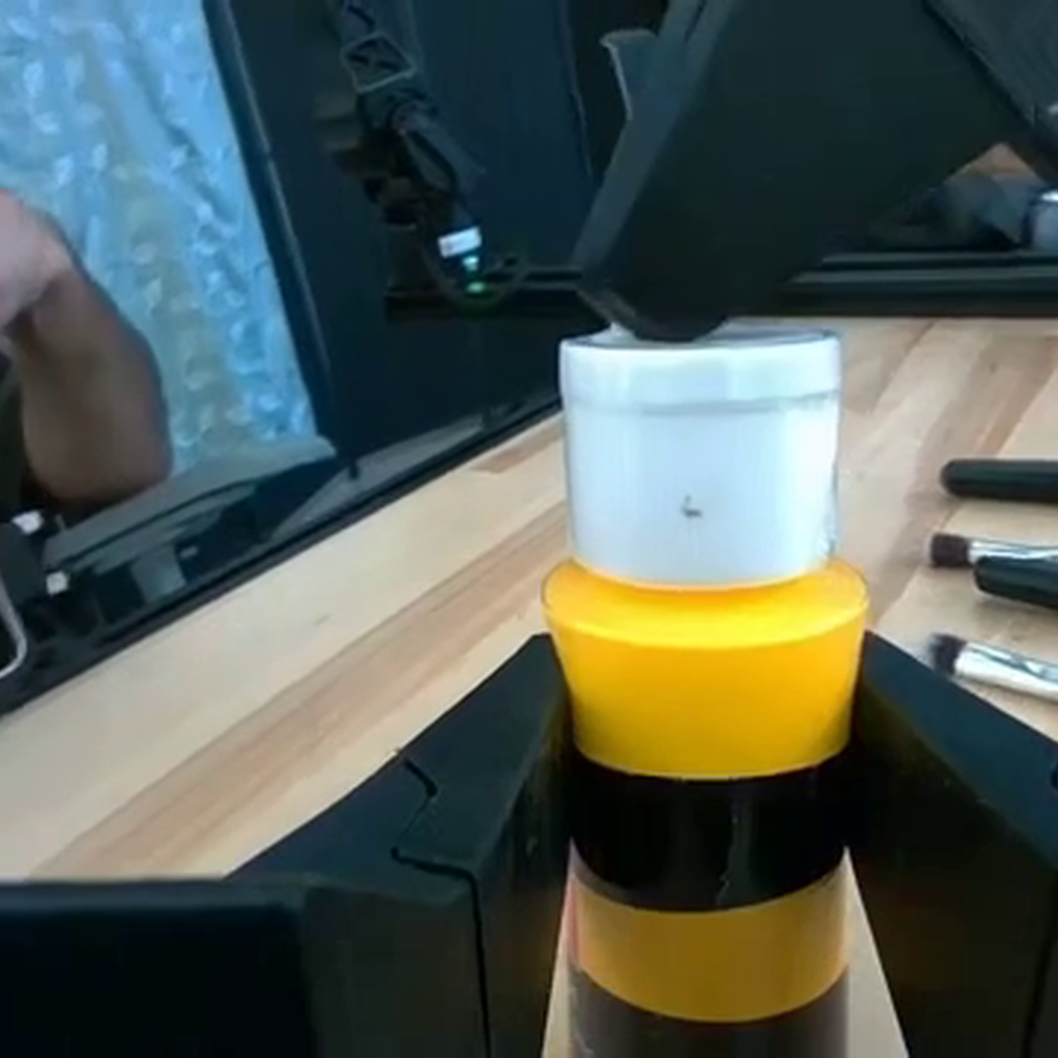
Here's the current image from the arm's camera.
Suppose the white-capped yellow bottle near column 703, row 603 gets flicked horizontally so it crosses the whole picture before leaving. Does it go left or right? Answer: Left
Splitting the photo down the middle, which half would be wrong to throw away if the white-capped yellow bottle near column 703, row 603 is needed, left or right? Answer: Right
Which half of the photo would a careless crop have to discard to lose the white cap near column 697, row 415, right or left? Answer: Right
